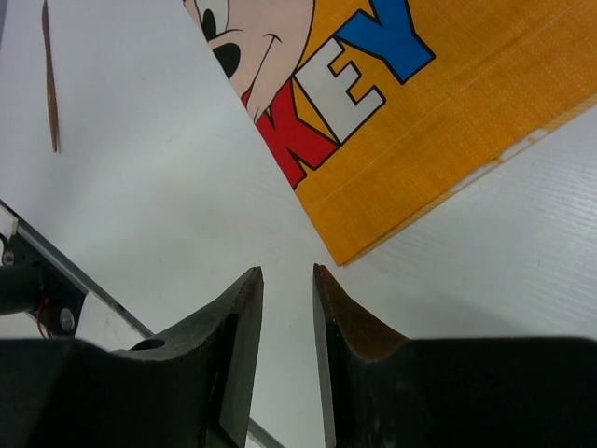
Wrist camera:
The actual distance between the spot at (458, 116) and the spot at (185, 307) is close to 28.2 centimetres.
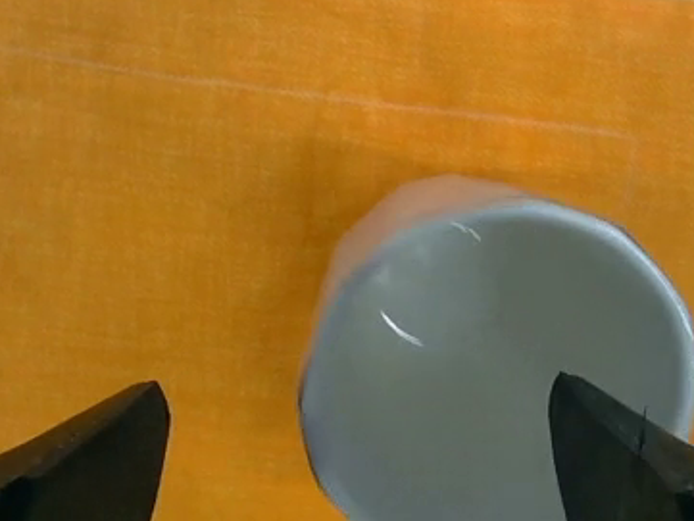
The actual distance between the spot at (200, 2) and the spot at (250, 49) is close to 2.0 centimetres.
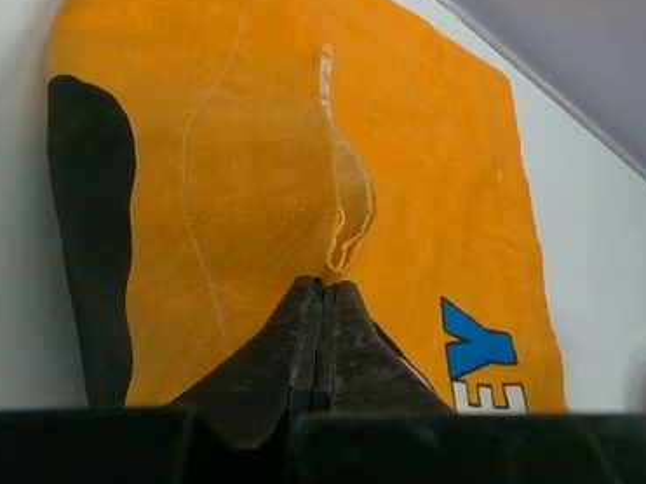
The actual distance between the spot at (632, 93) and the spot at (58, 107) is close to 67.6 centimetres.
